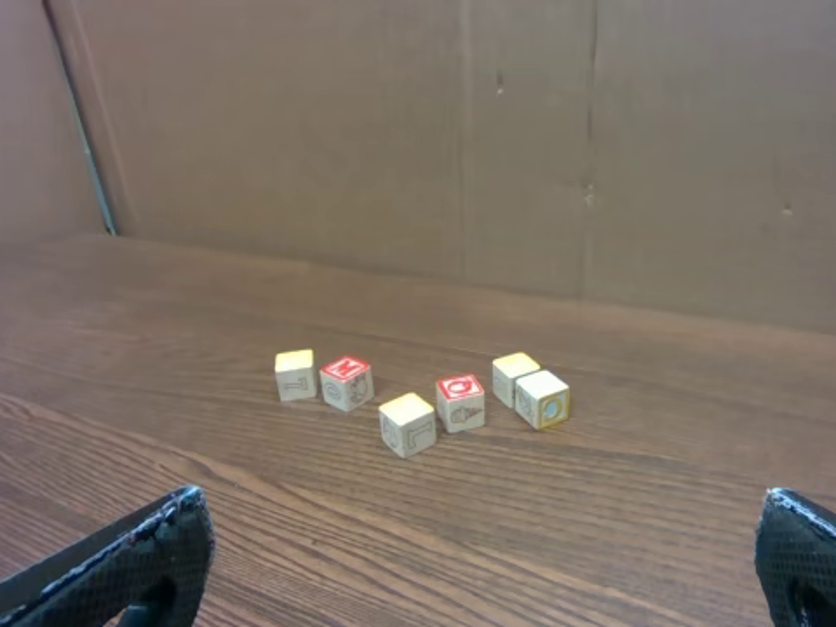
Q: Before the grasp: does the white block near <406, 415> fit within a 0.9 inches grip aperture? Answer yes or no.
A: no
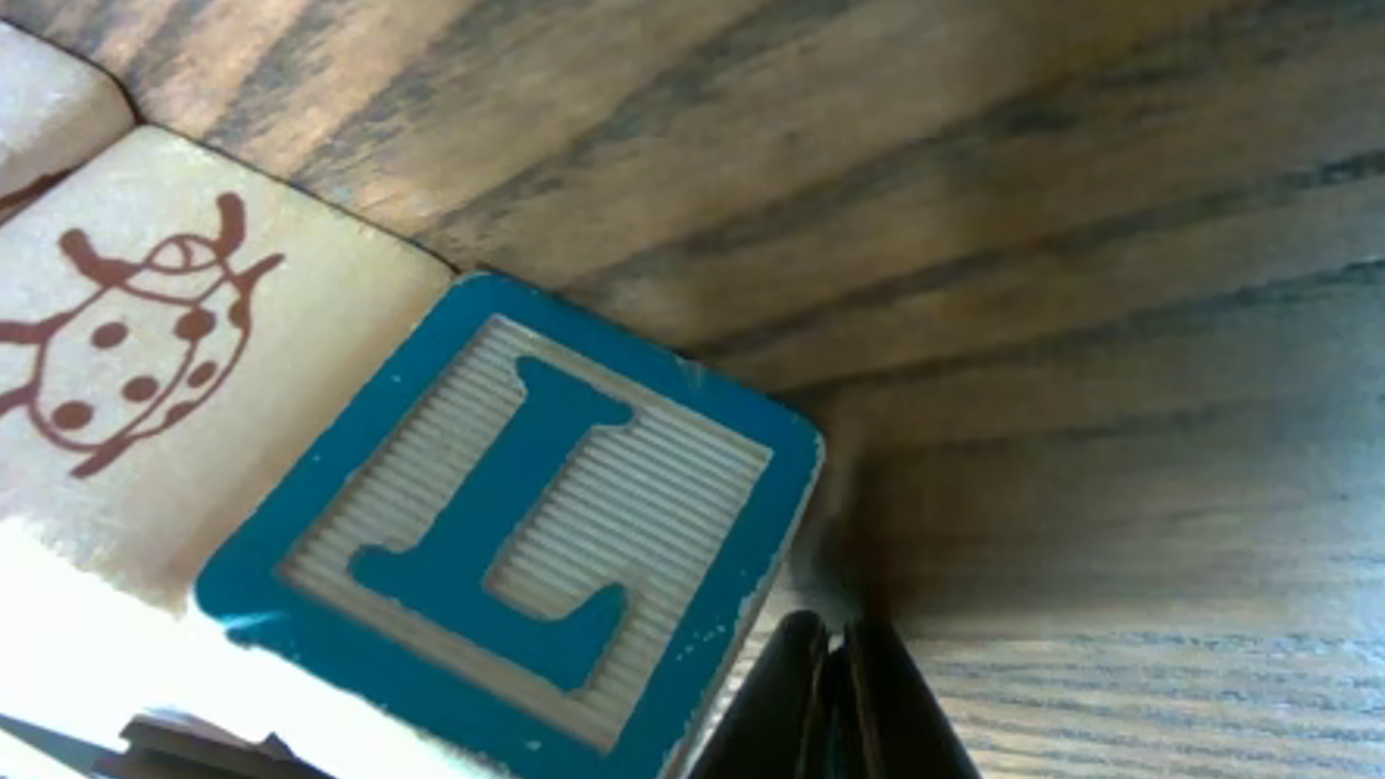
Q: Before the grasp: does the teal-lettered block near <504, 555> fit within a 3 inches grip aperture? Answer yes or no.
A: yes
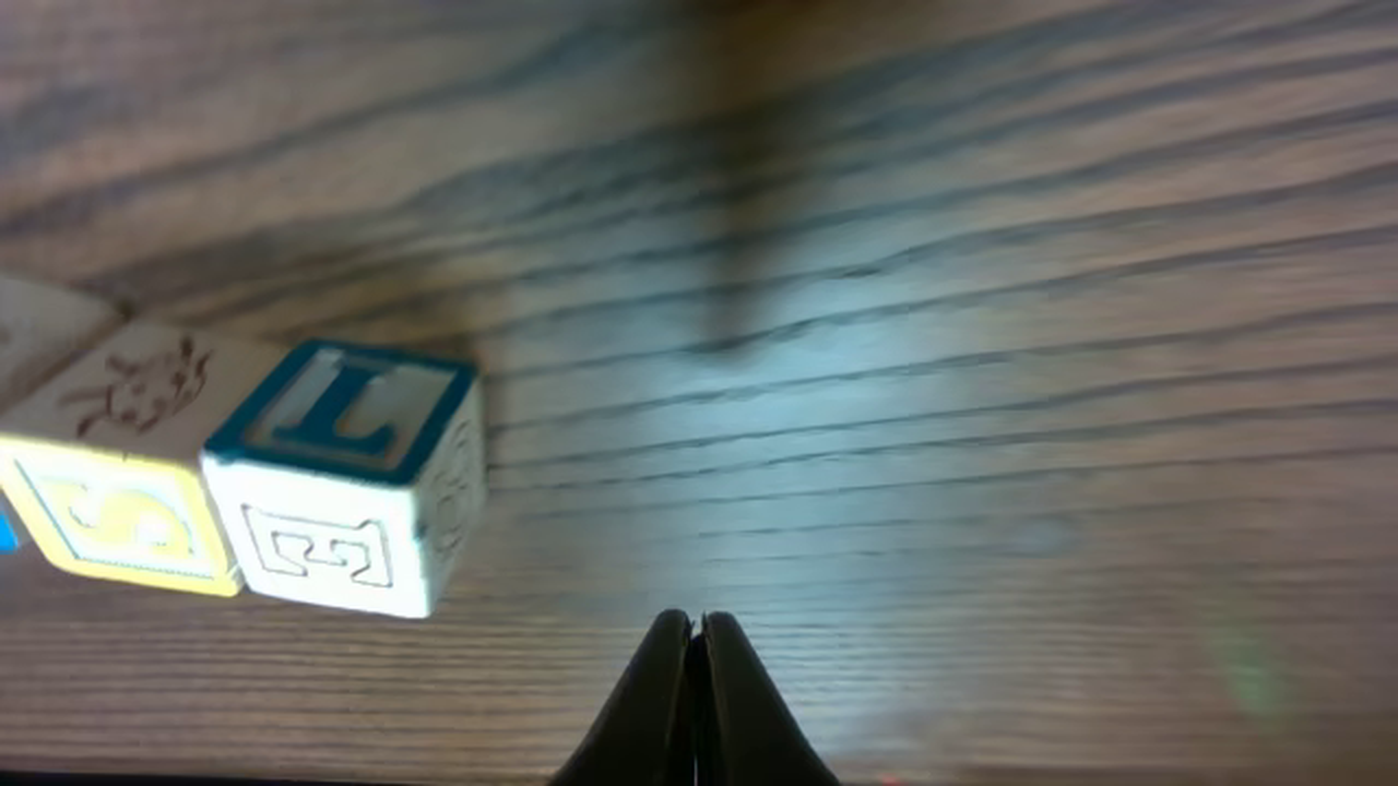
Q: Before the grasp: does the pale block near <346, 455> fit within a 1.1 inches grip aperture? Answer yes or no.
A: no
